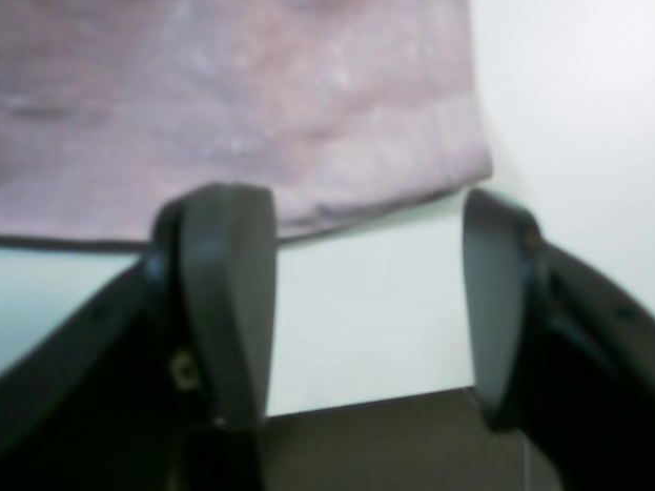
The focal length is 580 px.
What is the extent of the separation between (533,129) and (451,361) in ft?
0.28

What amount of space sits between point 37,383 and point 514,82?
7.00 inches

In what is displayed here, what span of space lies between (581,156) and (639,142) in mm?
23

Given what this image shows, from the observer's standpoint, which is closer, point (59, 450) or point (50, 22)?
point (59, 450)

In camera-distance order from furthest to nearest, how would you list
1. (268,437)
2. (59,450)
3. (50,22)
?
(268,437) → (50,22) → (59,450)

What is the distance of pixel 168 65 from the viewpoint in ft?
0.61

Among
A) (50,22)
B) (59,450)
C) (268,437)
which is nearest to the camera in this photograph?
(59,450)

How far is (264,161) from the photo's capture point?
189 millimetres

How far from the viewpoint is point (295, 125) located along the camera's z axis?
189mm

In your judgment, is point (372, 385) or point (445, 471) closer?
point (372, 385)

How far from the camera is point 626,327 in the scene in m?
0.07

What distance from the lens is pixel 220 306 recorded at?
8.4 cm

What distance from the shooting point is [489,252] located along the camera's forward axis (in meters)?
0.10

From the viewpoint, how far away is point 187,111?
18.7 centimetres

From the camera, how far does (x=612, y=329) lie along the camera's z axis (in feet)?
0.24

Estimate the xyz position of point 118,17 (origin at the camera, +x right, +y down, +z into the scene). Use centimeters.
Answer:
(-6.3, -6.9, 18.4)

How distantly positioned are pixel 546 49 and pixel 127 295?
0.559 feet

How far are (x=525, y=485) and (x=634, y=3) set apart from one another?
1.02 metres

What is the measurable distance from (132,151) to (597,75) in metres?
0.16

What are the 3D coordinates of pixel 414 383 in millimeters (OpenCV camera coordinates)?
(31, 49, 202)

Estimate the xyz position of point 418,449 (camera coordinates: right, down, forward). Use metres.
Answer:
(0.165, 0.366, 1.010)

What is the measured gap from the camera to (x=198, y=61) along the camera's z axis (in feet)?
0.61
